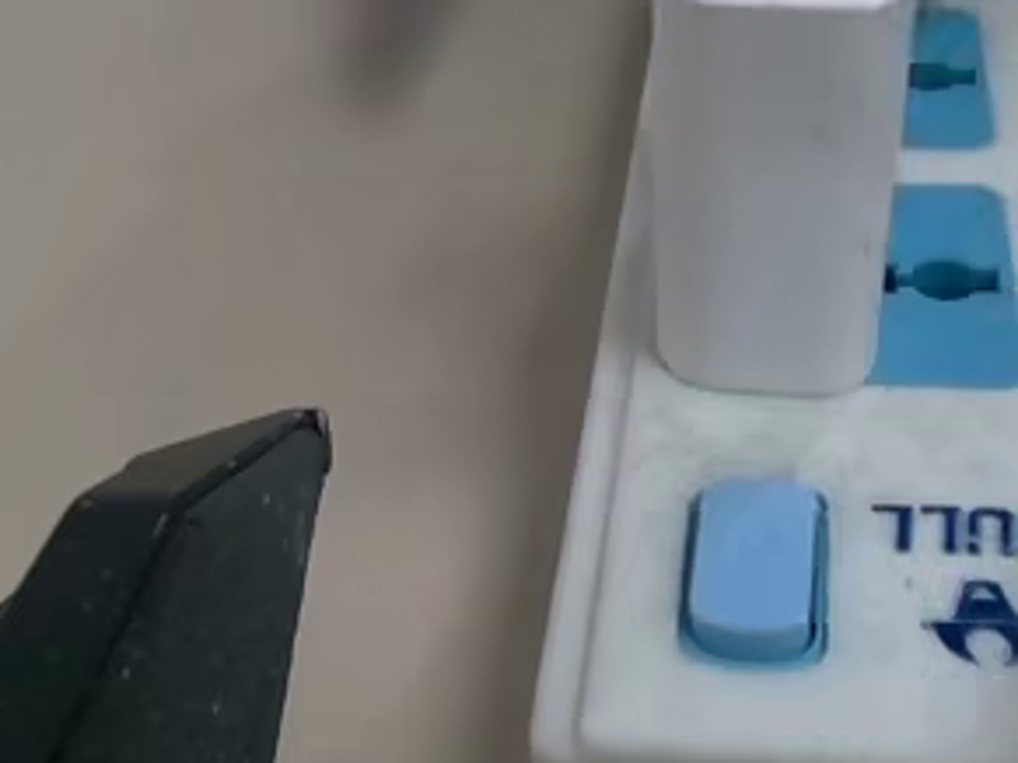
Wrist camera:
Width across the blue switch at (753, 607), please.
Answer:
~0.012m
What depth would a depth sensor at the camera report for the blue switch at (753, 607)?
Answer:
~0.118m
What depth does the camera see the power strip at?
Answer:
~0.114m
